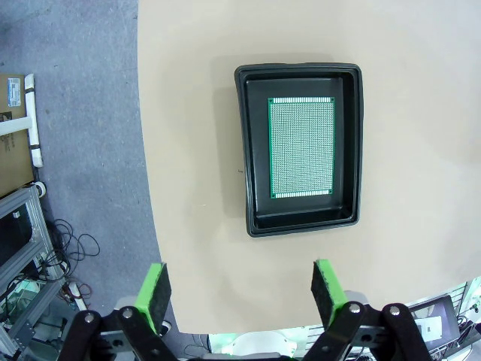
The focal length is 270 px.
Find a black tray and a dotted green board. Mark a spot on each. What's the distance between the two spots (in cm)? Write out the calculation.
Black tray: pixel (261, 82), depth ≈ 28.7 cm
Dotted green board: pixel (301, 122), depth ≈ 30.3 cm
Difference across the image ≈ 6.3 cm
Depth difference = 30.3 - 28.7 = 1.6 cm
Distance = sqrt(difference across the image^2 + depth difference^2) = sqrt(6.3^2 + 1.6^2) = 6.5 cm
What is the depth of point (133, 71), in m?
1.07
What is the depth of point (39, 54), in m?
0.99
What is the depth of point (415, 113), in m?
0.30
